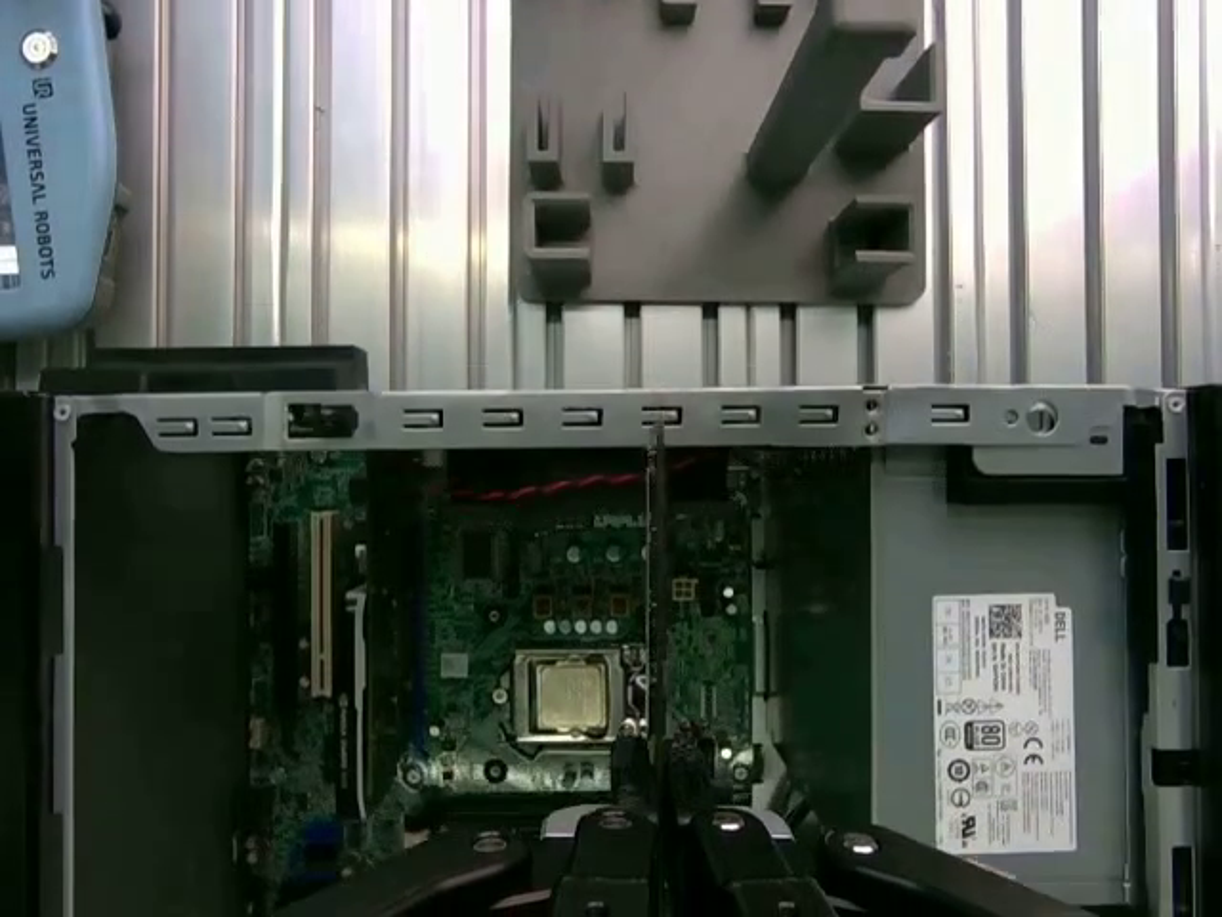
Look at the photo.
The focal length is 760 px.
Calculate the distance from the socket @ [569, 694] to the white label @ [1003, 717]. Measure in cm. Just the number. 19.5
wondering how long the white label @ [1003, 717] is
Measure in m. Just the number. 0.078
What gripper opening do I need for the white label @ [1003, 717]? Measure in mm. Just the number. 42
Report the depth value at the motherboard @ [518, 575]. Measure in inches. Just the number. 14.3
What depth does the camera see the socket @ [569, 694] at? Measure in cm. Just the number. 36.1
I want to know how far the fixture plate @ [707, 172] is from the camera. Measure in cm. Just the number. 37.8
